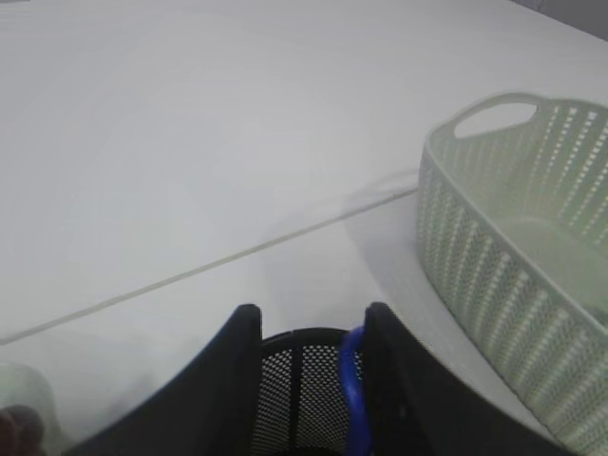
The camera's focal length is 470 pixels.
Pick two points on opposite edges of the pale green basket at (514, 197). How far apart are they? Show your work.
Actual span ≈ 17.7 cm
Opposite edges: (512, 94), (512, 388)
Span in the image = 388 − 94 = 294 px
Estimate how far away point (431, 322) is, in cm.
29.1
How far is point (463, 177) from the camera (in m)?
0.319
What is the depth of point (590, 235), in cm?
33.7
